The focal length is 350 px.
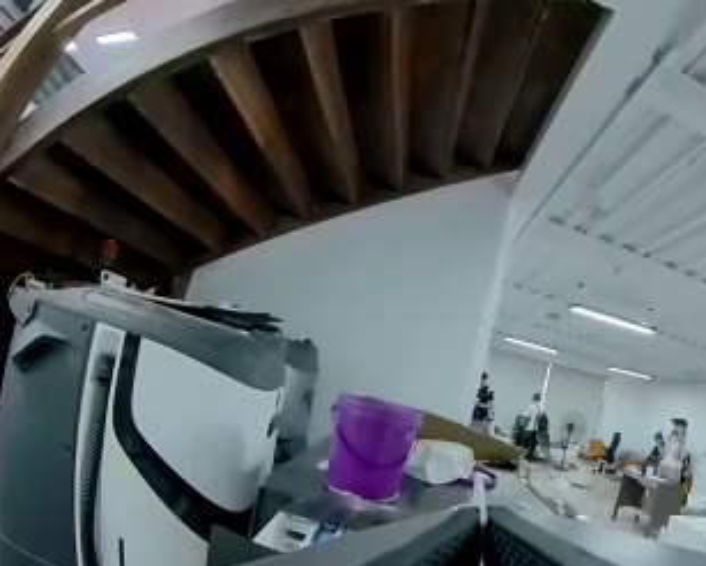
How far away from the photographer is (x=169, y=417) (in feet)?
2.252

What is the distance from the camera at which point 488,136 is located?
1762 mm

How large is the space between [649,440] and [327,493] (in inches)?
229.76

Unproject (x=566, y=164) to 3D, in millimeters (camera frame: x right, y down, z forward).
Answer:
(1110, -698, 1632)

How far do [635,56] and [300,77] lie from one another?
121.9 cm

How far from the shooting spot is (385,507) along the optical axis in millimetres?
510

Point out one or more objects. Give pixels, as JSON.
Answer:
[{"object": "spoon handle", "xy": [481, 551]}]

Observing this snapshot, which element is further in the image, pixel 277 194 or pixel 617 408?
pixel 617 408

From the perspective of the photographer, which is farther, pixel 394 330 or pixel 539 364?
pixel 539 364

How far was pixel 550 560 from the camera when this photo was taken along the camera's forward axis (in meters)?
0.055

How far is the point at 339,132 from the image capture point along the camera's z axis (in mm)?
1536

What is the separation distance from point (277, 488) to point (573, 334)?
4889 mm

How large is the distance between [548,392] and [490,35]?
5099 mm

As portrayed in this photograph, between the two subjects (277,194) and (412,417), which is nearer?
(412,417)

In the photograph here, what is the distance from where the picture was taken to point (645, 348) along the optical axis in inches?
145.02

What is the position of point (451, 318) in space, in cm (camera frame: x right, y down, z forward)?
(55.5, 19.9, 192.5)

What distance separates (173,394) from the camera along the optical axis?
69.9cm

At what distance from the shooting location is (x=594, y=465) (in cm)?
396.2
